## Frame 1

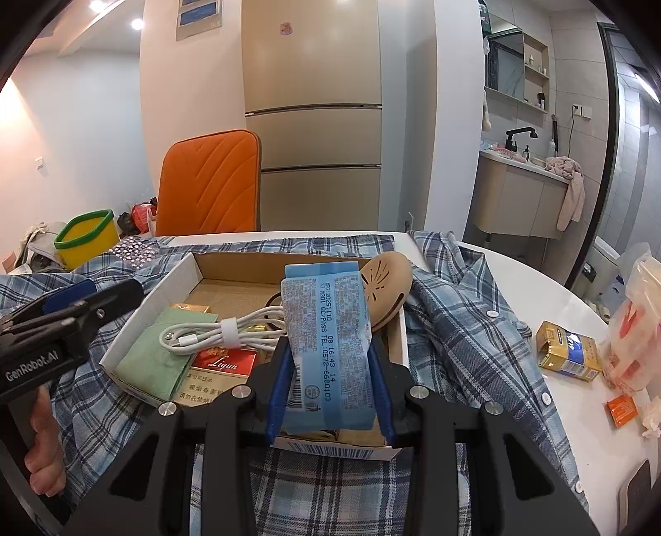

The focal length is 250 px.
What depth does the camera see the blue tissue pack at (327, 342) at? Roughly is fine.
0.11 m

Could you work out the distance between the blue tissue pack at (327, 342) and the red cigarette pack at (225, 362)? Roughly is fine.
0.11 m

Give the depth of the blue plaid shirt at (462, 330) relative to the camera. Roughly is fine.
0.18 m

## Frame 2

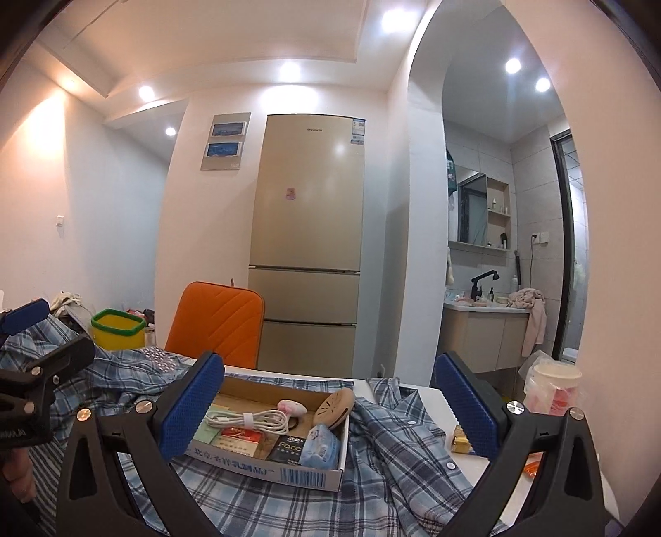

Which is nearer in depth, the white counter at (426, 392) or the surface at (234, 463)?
The surface at (234, 463)

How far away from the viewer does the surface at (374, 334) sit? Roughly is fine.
1.72 m

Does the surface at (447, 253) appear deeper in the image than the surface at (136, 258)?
No

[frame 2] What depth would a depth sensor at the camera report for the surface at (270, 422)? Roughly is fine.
0.31 m

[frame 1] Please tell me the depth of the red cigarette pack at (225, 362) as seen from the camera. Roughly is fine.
0.17 m

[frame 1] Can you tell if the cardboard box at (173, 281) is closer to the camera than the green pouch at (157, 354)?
No

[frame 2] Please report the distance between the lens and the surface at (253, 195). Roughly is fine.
1.63 m

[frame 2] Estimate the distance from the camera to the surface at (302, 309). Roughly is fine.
1.16 m

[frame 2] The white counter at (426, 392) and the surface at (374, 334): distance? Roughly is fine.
1.27 m

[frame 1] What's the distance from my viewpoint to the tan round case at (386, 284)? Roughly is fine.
0.20 m

